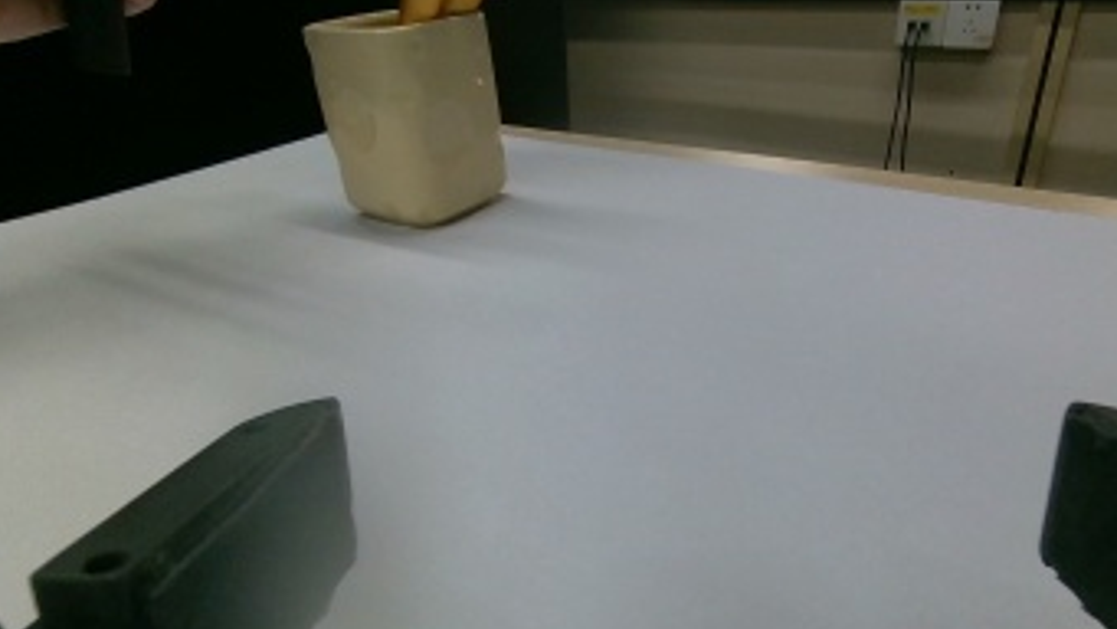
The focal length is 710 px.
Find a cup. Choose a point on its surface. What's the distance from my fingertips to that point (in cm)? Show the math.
Where the fingertips would meet: pixel (687, 417), depth: about 11.2 cm
Cup: pixel (404, 73), depth: about 37.0 cm
Forward = object depth - fingertip depth = 37.0 - 11.2 = 25.8 cm
Right of the fingertips: about -12.7 cm
Down from the fingertips: about -16.4 cm
Distance = sqrt(forward^2 + right^2 + down^2) = sqrt(25.8^2 + (-12.7)^2 + (-16.4)^2) = 33.1 cm
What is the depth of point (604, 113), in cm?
175.7
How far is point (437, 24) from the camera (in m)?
0.374
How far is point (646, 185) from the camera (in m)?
0.463
